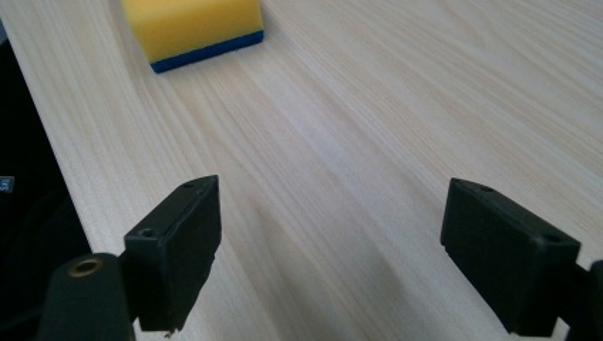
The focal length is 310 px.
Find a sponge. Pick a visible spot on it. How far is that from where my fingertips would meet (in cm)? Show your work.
Where the fingertips would meet: at (325, 188), depth ≈ 11.2 cm
Sponge: at (192, 29), depth ≈ 16.5 cm
Forward = object depth − fingertip depth = 16.5 − 11.2 = 5.3 cm
Right of the fingertips ≈ -6.7 cm
Down from the fingertips ≈ -8.2 cm
Straight-line distance = √(forward² + right² + down²) = √(5.3² + (-6.7)² + (-8.2)²) = 11.8 cm
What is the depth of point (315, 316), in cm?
11.9
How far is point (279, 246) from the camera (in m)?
0.132
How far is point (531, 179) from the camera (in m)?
0.144
